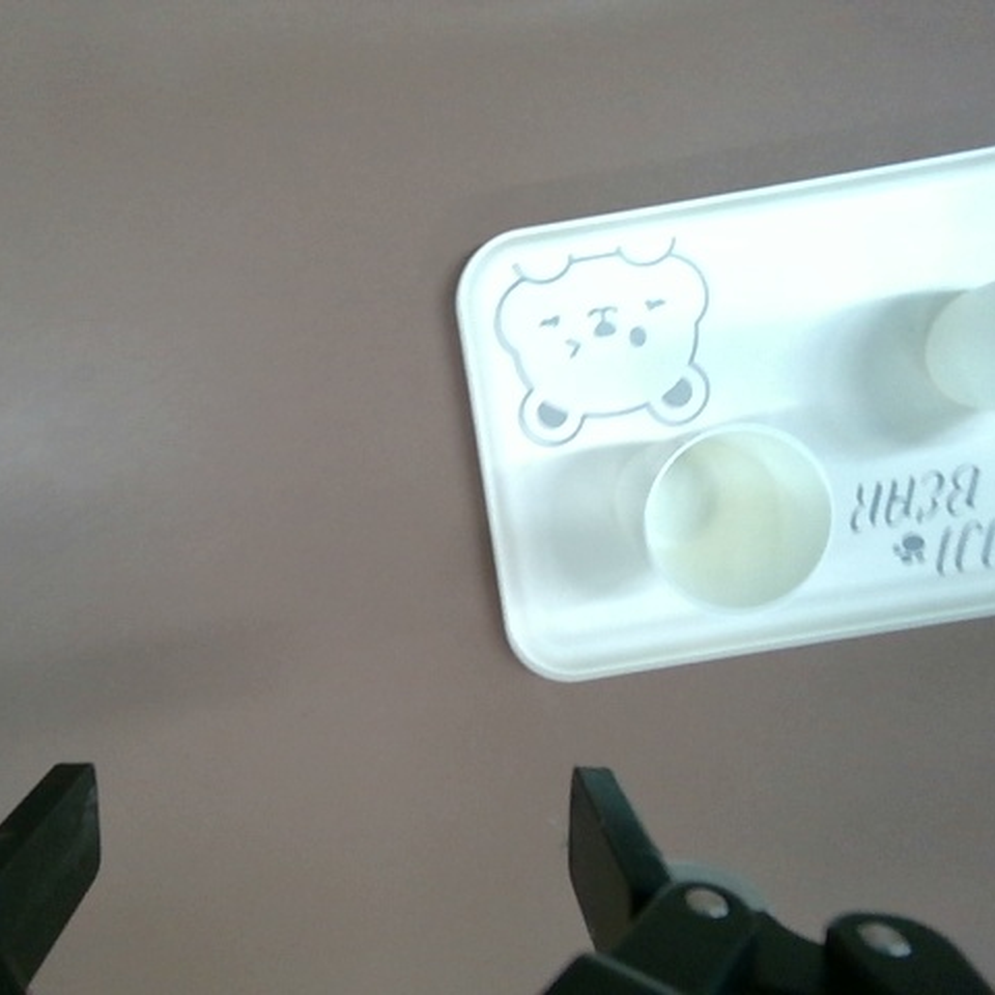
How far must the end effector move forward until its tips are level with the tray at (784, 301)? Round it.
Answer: 24 cm
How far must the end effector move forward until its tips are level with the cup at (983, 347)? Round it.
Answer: 20 cm
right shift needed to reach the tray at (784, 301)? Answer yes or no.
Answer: yes
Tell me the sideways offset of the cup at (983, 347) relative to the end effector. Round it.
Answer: right: 27 cm
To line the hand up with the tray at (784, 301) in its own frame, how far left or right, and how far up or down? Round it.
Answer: right: 20 cm, up: 14 cm
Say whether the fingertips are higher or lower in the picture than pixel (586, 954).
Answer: higher
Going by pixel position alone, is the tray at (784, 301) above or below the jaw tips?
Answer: above
